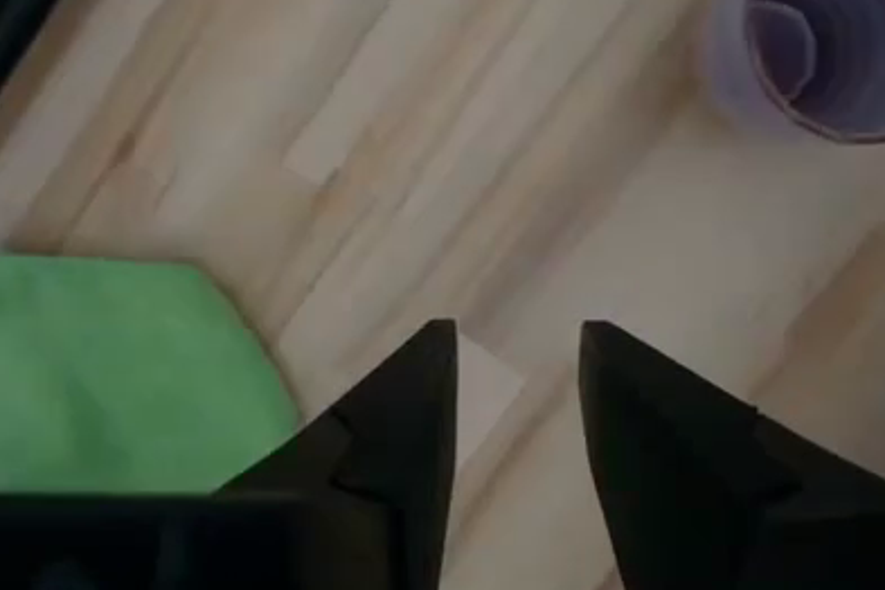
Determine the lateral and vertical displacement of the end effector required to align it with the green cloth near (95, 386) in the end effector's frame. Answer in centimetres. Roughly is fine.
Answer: Left 19 cm; down 14 cm
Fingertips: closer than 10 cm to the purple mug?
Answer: No
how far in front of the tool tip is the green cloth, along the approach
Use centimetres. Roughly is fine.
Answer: 21 cm
